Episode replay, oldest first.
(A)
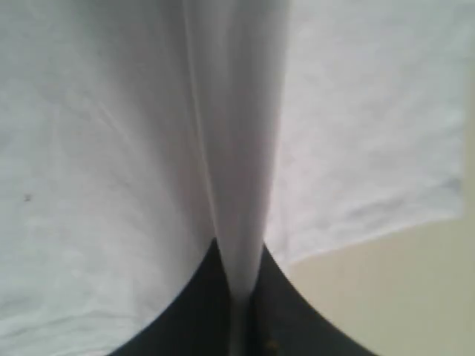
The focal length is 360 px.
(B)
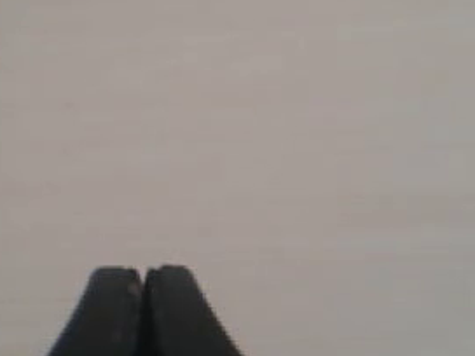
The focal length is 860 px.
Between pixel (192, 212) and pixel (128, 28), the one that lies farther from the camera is pixel (128, 28).
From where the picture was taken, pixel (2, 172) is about 420 millimetres away.
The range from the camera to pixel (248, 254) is 378 millimetres.
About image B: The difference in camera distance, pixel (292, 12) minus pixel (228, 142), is 103 millimetres.
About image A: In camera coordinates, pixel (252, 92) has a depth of 183 millimetres.
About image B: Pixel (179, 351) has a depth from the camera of 94 millimetres.
